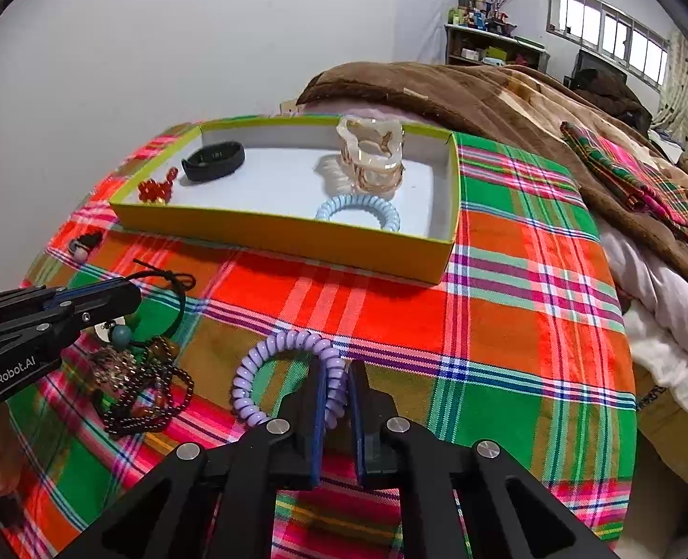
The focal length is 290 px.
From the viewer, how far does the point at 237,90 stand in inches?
32.83

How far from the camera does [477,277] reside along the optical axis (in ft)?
0.528

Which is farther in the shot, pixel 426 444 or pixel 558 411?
pixel 558 411

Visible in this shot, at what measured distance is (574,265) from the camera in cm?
16.3

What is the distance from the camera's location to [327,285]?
0.161m

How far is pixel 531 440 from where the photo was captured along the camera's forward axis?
100 mm

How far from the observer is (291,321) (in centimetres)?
14.7

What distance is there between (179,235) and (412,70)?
478mm

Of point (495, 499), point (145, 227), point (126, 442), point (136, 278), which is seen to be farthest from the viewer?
point (145, 227)

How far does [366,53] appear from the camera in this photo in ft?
3.742

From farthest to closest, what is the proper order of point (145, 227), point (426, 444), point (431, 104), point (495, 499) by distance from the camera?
point (431, 104) → point (145, 227) → point (426, 444) → point (495, 499)

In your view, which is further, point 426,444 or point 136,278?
point 136,278

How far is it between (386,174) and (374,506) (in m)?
0.188

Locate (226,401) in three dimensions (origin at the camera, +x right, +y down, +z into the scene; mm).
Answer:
(-55, 57, 121)

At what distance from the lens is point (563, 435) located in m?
0.098

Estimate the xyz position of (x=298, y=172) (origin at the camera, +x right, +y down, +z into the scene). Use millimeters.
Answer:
(-38, -93, 239)

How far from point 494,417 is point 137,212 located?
27.2 cm

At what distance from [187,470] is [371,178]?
0.617 ft

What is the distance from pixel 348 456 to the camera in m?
0.105

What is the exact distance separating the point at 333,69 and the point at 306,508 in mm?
595

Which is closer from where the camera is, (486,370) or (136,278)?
(486,370)

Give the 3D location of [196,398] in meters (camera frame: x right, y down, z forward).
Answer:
(-0.073, 0.058, 0.121)

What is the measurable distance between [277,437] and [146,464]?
9.7cm
